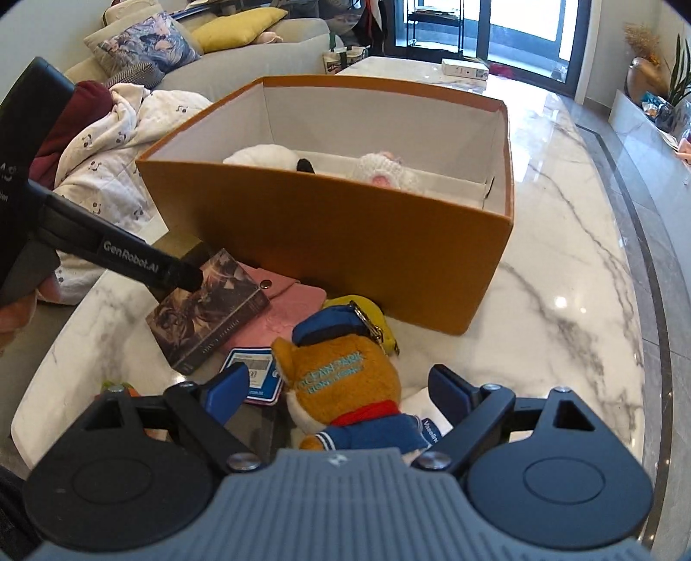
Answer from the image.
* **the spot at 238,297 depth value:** 21.7 cm.
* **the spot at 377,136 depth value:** 35.3 cm.
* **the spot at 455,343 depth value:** 23.3 cm.
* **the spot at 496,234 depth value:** 15.1 cm.
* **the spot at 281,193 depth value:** 19.1 cm.
